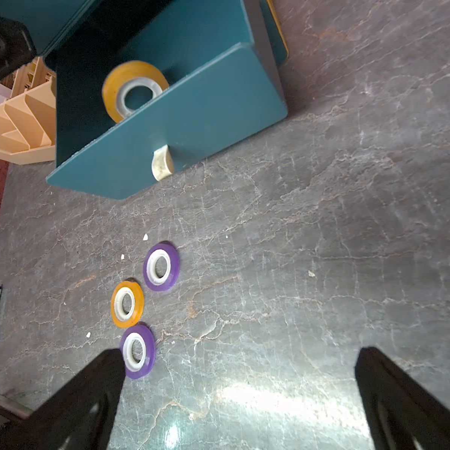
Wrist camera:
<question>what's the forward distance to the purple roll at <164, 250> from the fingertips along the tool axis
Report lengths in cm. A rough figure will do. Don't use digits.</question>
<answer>Twenty centimetres.</answer>
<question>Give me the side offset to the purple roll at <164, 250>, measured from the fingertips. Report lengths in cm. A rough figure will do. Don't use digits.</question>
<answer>Left nine centimetres.</answer>
